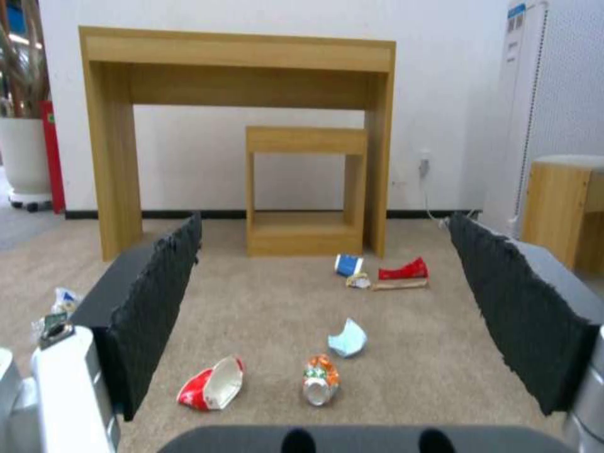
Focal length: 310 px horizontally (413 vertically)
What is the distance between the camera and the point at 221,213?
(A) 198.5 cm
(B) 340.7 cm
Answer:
(A)
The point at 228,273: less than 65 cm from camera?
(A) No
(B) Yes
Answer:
(A)
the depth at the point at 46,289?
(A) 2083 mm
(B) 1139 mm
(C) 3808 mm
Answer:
(B)
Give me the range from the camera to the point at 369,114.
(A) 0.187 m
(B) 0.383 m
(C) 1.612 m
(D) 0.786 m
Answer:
(C)
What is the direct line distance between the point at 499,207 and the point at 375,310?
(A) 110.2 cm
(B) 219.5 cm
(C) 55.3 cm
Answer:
(A)
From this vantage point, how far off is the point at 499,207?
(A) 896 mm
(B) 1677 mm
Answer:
(B)
